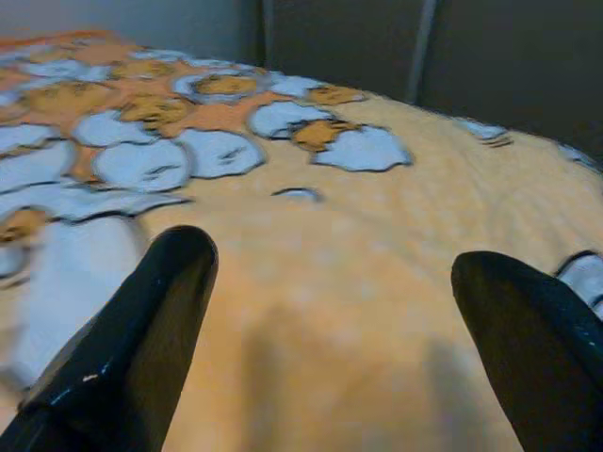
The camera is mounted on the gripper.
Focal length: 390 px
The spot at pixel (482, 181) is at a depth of 415 millimeters.
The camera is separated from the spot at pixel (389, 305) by 171 millimeters.
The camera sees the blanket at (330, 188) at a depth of 390 millimeters.
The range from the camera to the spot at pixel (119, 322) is 64 millimeters.
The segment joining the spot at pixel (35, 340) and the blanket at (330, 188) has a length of 276 millimeters.
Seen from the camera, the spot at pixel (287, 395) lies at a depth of 157 millimeters.
